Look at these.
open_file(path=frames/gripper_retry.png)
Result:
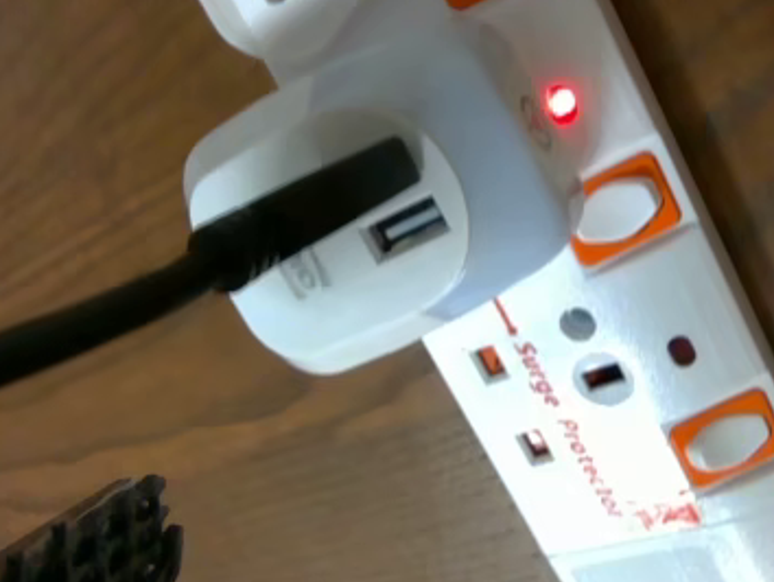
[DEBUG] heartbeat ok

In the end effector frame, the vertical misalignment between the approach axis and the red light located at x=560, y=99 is 4.3 cm up.
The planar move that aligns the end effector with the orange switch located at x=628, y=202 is 2.7 cm right and 2.4 cm up.
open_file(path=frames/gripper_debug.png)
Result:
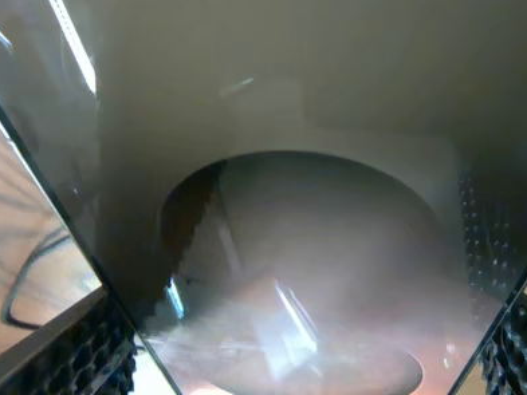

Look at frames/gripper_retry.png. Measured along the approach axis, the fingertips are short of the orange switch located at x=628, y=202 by 5.7 cm.
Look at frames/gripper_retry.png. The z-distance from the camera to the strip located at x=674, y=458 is 15.0 cm.
